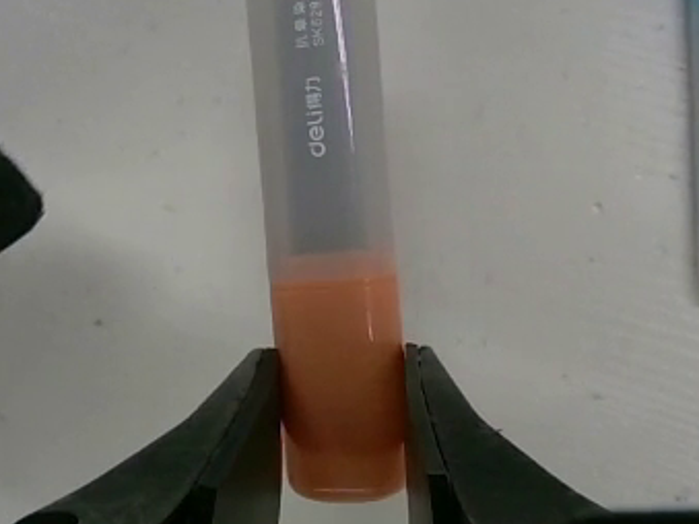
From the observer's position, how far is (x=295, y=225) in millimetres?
143

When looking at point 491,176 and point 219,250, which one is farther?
point 219,250

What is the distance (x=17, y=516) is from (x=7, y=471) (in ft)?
0.055

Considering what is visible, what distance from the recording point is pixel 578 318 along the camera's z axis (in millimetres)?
226

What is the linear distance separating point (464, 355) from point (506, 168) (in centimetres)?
5.6

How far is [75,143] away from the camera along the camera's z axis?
0.958 ft

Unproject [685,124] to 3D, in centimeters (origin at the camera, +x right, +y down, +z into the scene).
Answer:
(9.1, -3.7, 21.7)

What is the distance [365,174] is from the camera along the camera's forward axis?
142 mm

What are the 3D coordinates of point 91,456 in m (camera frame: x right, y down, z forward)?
(-0.089, 0.068, 0.285)

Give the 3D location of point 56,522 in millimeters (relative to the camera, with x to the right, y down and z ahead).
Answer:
(-27, 24, 74)

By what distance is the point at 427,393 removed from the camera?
4.55 inches

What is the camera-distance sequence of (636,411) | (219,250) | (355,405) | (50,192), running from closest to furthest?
(355,405), (636,411), (219,250), (50,192)

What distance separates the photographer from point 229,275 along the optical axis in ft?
0.877

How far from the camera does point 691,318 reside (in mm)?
215

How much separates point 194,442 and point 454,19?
0.585 ft

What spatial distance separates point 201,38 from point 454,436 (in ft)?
0.688

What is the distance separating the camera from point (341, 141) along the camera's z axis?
0.141m

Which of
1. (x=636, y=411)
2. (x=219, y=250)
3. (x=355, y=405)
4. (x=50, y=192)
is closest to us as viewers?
(x=355, y=405)

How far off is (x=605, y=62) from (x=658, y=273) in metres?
0.060

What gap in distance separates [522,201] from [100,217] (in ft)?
0.482

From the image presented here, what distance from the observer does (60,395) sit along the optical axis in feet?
0.954

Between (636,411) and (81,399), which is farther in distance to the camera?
(81,399)

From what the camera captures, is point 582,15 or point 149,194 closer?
point 582,15
